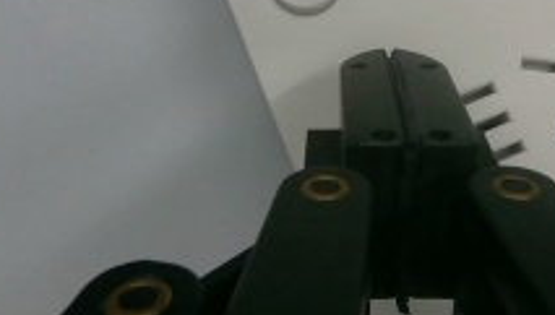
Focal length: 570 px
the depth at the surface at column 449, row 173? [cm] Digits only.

7.7

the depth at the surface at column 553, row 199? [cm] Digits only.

7.0

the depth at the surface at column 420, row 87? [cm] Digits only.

9.1

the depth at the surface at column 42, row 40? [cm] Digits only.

15.8

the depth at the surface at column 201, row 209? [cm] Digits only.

14.2

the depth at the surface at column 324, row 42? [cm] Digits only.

11.7

